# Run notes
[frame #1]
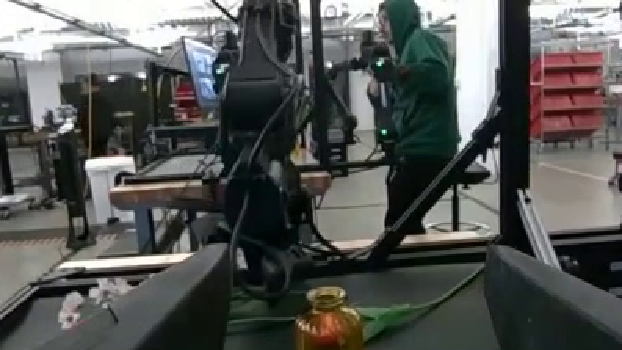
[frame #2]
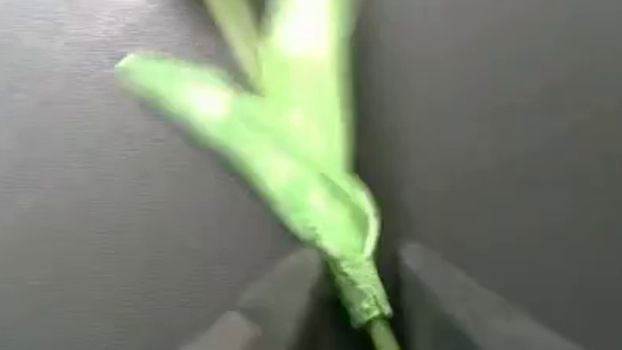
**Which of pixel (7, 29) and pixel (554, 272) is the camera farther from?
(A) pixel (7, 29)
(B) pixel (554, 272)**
A

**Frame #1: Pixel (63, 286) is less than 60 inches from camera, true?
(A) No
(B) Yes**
B

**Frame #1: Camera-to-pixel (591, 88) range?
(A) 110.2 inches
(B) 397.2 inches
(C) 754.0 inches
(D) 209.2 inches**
D

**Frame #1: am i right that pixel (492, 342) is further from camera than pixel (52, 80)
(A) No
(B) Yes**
A

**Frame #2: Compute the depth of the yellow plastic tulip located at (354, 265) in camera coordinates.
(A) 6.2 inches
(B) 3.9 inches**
B

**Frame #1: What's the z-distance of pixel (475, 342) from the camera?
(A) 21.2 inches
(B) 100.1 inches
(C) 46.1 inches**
A

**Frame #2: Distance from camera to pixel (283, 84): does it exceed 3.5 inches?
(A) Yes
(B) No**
A

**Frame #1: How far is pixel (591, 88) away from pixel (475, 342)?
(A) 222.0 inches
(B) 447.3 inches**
A

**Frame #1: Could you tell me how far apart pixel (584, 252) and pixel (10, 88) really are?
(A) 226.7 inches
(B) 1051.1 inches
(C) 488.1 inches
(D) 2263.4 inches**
A

